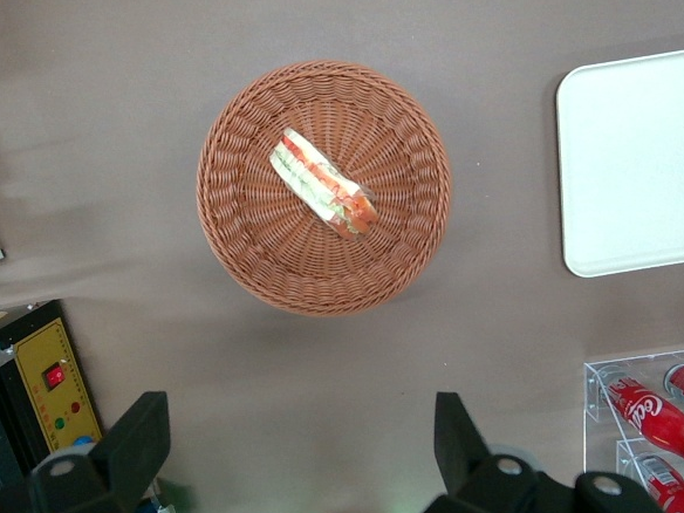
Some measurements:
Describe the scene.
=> A round wicker basket holding a wrapped sandwich sits on a grey surface, with an empty white tray to its right. Red bottles lie in a clear holder at the lower right, and a black and yellow box with a red switch is at the lower left. Two dark gripper fingers reach in from the bottom edge.
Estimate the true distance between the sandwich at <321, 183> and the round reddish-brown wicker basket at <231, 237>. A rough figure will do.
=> 15 cm
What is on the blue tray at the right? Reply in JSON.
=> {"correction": "The tray at the right is white, not blue.", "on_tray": "nothing visible"}
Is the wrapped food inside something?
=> Yes, it is lying in a round wicker basket.
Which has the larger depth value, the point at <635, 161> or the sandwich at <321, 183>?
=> The point at <635, 161>
